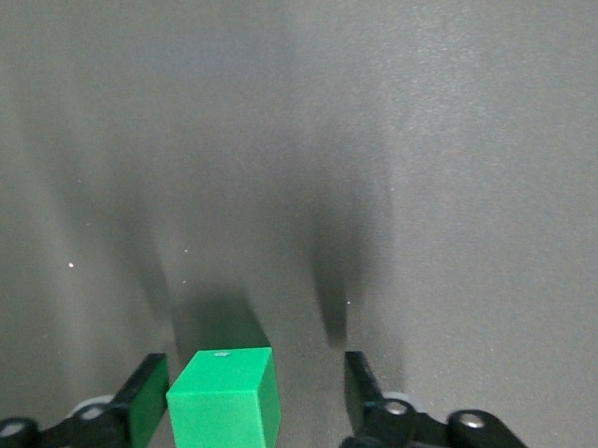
In the left-right direction, how far is the green cube at (x=223, y=401) from the fingers?
Roughly 0.9 cm left for the green cube at (x=223, y=401).

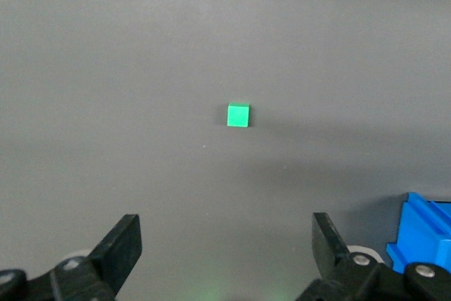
In the left-right direction, how far is the blue bin at (x=442, y=234) from the fingers?
Roughly 31.6 cm right for the blue bin at (x=442, y=234).

